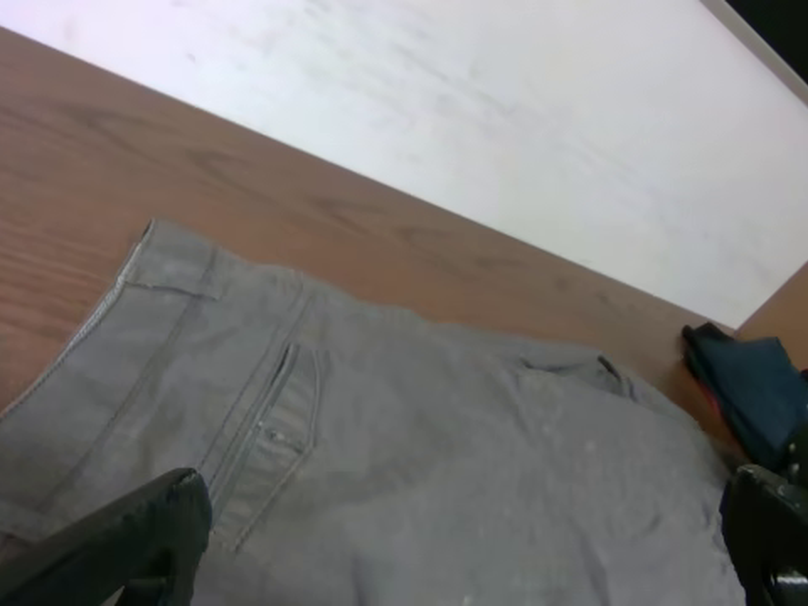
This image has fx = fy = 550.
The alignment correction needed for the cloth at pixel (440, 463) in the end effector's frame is 1.7cm left and 16.6cm down.
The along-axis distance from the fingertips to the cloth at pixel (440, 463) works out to 19.1cm.
